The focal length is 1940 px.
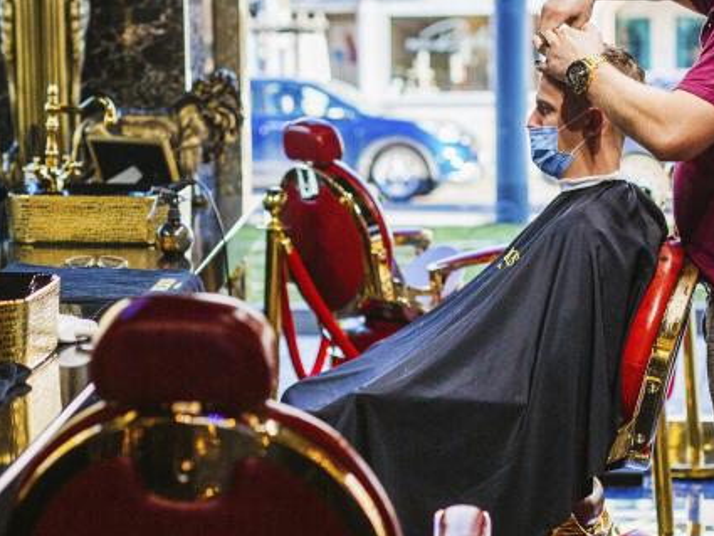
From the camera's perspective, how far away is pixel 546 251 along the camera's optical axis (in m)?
3.33

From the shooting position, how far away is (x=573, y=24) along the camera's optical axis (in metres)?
3.44

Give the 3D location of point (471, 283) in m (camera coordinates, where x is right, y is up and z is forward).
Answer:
(0.21, -0.03, 3.52)

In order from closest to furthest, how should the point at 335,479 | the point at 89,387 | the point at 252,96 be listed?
the point at 335,479
the point at 89,387
the point at 252,96

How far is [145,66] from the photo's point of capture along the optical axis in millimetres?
5405

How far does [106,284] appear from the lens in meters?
3.86

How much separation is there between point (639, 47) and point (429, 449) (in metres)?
3.48

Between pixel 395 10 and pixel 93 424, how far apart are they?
485cm

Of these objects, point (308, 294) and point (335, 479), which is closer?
point (335, 479)

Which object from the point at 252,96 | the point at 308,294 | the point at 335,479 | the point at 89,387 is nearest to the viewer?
the point at 335,479

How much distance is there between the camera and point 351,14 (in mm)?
6629

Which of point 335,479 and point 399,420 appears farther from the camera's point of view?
point 399,420

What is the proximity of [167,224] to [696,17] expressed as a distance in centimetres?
264

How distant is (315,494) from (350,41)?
15.9ft

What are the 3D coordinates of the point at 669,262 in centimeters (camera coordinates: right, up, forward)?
(52, 1, 327)

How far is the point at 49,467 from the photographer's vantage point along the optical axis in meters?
1.94

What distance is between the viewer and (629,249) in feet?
10.9

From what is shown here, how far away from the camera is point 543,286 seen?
3.32 metres

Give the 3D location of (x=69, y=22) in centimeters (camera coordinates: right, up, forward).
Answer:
(-78, 66, 522)

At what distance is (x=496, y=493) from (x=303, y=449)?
1.36 metres

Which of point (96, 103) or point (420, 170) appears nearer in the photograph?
point (96, 103)

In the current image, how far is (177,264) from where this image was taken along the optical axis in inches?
168

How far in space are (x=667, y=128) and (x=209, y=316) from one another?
1.45 m
